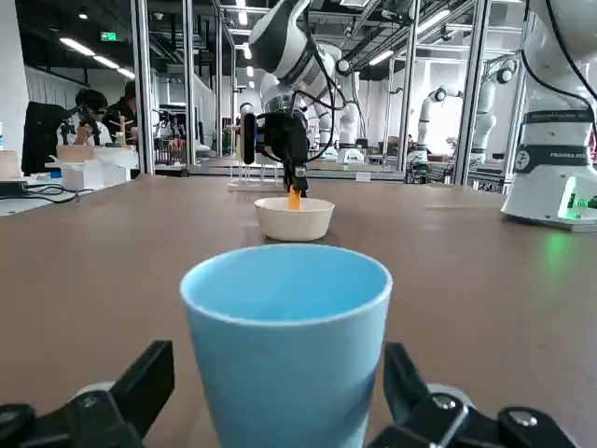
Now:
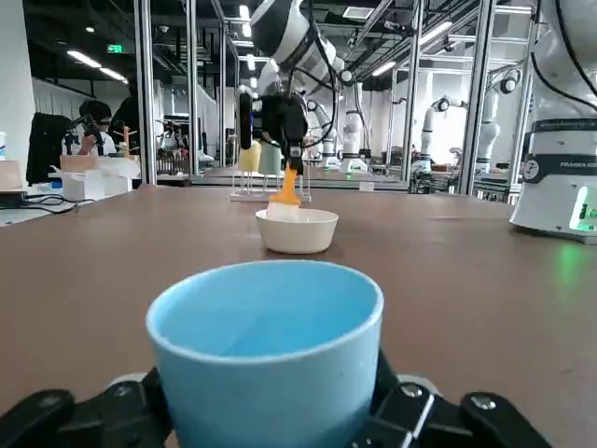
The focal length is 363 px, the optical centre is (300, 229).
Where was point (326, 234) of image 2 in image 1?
[323, 222]
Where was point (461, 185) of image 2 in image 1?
[455, 175]
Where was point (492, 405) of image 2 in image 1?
on the gripper
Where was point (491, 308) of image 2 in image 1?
[477, 291]
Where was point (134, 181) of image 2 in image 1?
[133, 171]
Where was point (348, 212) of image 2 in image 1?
[345, 201]
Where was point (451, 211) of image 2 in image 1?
[446, 200]
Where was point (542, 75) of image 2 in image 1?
[531, 69]
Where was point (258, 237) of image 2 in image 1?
[257, 225]
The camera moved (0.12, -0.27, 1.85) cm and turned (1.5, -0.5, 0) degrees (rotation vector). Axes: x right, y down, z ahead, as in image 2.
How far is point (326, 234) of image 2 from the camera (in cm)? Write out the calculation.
In image 1: (323, 222)
Lens distortion: small
Corrected for the turn = (323, 222) rotated by (-1.5, 0.5, 0) degrees = (326, 232)
Parallax in y = 232 - 234 = -2 px, too small to triangulate
Depth ≈ 49.7 cm
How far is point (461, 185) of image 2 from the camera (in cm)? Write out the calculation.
In image 1: (455, 175)
Lens distortion: small
Corrected for the turn = (455, 175) rotated by (-1.5, 0.5, 0) degrees = (458, 184)
Parallax in x = 458 - 461 = -3 px, too small to triangulate
Depth ≈ 143.1 cm
